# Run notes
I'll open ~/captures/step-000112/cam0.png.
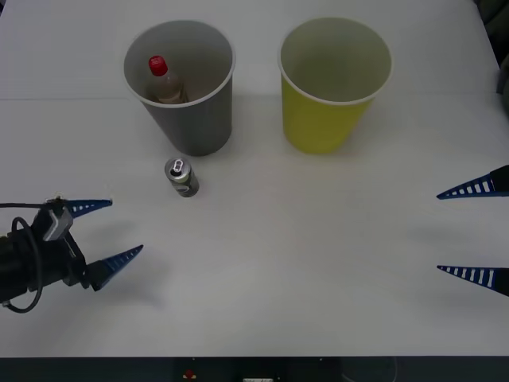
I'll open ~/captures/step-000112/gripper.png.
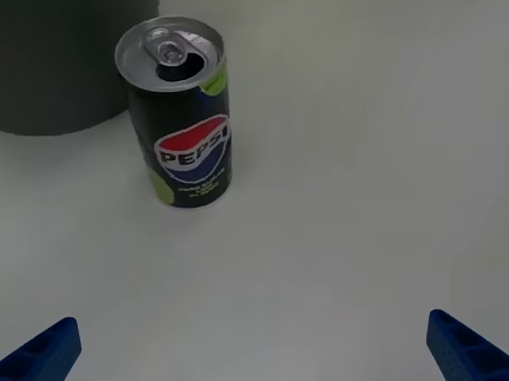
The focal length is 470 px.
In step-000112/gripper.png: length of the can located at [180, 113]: 11.0 centimeters.
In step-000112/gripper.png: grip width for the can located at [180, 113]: 5.1 centimeters.
